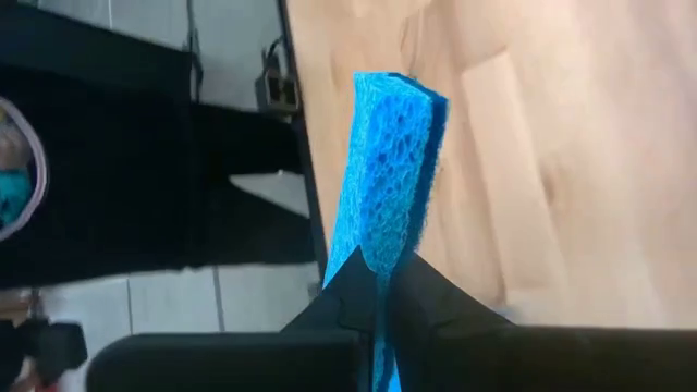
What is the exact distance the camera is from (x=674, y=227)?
0.218m

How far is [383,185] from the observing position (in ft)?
0.281

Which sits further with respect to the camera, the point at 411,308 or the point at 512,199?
the point at 512,199

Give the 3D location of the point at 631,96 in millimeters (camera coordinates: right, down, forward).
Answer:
(189, -67, 231)

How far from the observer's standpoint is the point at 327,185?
0.423 metres

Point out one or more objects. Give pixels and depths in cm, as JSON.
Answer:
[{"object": "sponge", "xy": [393, 152], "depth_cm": 8.3}]

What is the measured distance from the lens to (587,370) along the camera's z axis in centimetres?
3.6

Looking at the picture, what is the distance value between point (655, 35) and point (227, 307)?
2212 millimetres

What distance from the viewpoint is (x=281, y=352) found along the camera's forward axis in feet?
0.115

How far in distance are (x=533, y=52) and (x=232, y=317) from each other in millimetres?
2121

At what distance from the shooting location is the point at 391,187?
0.278 ft

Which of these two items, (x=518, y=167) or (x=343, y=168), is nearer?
(x=518, y=167)

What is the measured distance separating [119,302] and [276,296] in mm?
2334

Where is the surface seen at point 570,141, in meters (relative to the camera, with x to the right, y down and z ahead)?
(0.164, -0.042, 0.255)

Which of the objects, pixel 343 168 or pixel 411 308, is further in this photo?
pixel 343 168

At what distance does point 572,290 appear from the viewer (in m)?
0.254

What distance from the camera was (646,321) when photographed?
0.742ft

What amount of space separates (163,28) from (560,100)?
2.965 m
